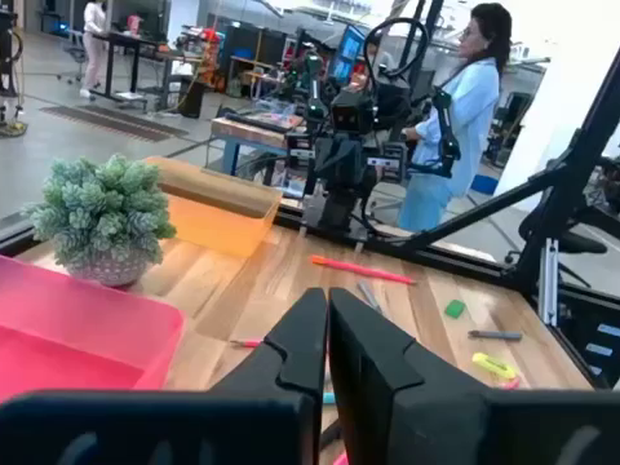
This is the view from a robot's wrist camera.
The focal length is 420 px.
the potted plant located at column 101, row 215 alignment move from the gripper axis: Left by 20.4 cm, down by 6.7 cm
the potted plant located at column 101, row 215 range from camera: 41.6 cm
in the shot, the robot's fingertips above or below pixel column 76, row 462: Above
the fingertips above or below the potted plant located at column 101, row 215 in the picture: Below
